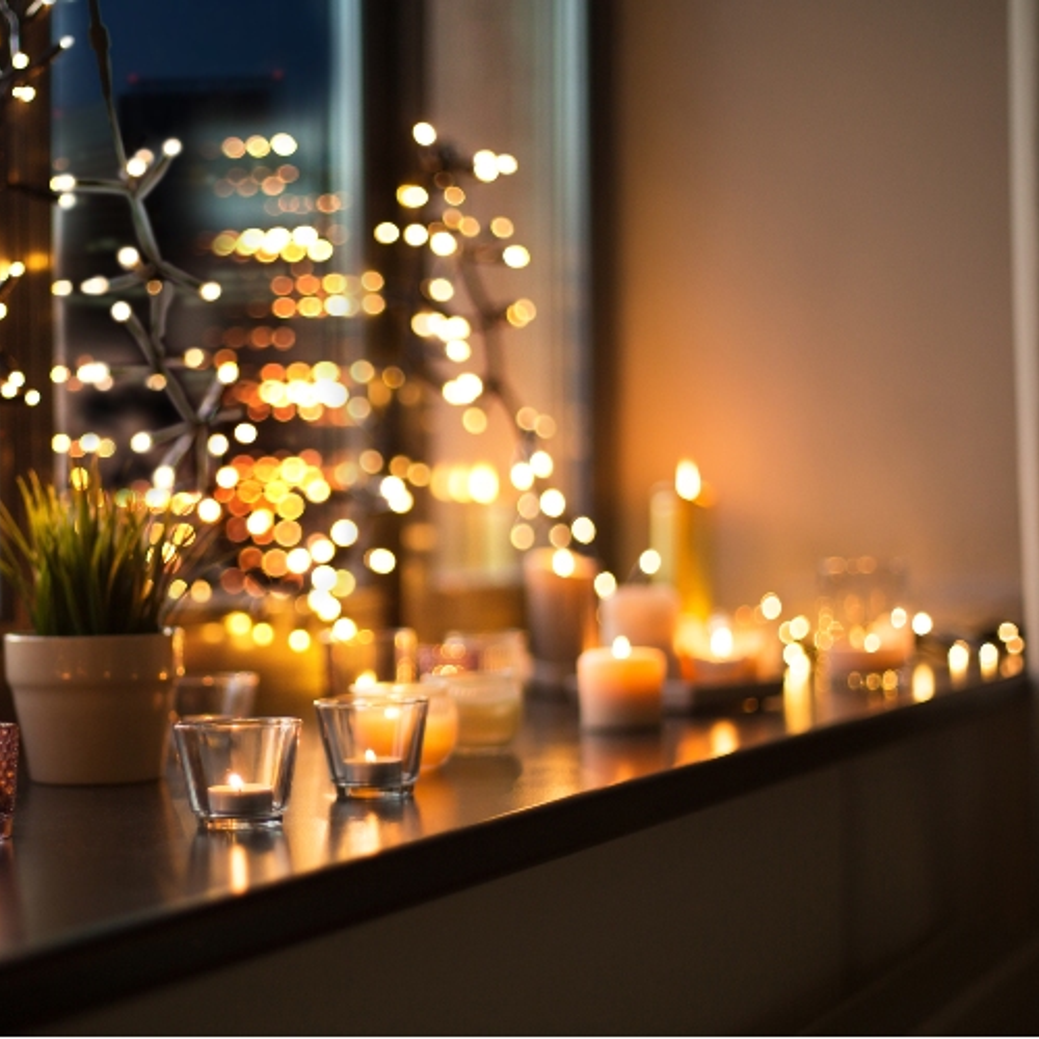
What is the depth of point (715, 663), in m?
2.05
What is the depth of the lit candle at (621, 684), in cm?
185.2
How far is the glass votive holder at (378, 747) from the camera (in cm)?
137.5
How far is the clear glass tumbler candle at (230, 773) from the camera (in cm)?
124.9
